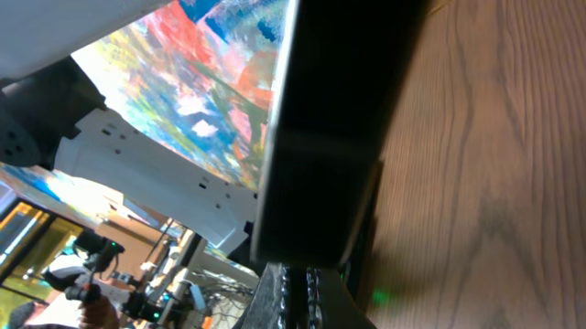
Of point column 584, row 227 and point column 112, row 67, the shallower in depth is point column 584, row 227.
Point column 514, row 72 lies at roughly 34.7 cm from the camera.
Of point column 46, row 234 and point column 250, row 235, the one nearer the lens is point column 250, row 235.
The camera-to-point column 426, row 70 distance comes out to 52.1 cm.
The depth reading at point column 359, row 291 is 37.5 cm.
